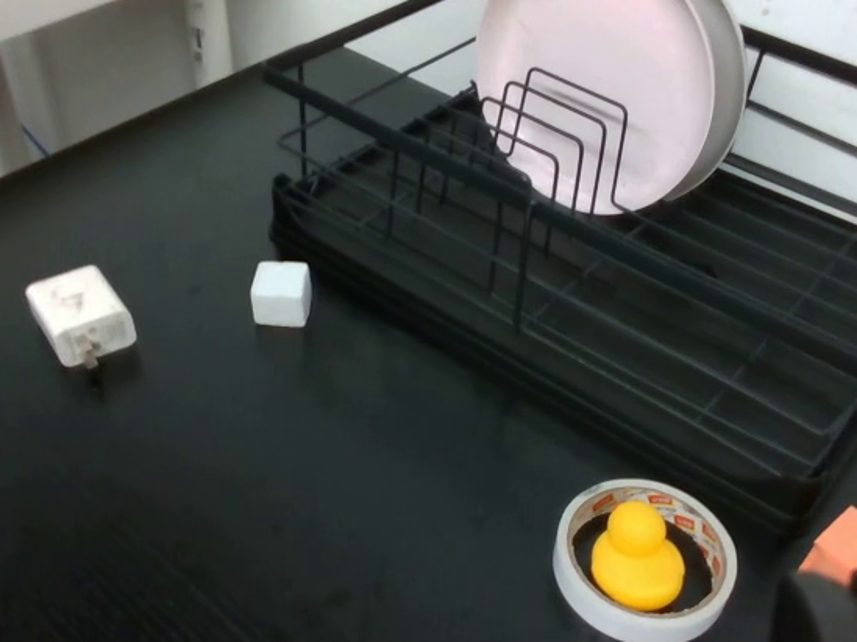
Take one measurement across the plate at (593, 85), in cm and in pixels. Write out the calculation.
Physical size ≈ 17.4 cm
Opposite edges: (483, 102), (714, 102)
Size in pixels = 714 - 483 = 231 px
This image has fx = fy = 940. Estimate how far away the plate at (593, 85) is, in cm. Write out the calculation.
Distance from the camera = focal length · physical size / size in pixels = 940 · 17.4 / 231 = 70.8 cm
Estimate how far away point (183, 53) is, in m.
1.07
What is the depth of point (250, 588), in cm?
49.9
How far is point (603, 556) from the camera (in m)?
0.51
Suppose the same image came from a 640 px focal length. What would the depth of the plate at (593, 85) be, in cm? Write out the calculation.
Distance from the camera = focal length · physical size / size in pixels = 640 · 17.4 / 231 = 48.2 cm
